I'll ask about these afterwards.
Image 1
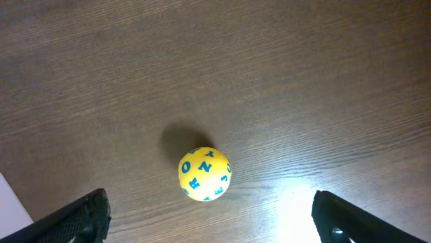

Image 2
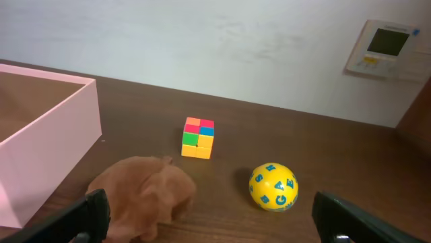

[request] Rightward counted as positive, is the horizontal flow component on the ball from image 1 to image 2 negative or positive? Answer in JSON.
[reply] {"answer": "positive"}
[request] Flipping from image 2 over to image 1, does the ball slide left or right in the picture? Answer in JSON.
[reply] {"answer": "left"}
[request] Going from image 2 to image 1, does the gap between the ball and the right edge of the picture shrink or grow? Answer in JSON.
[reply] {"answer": "grow"}
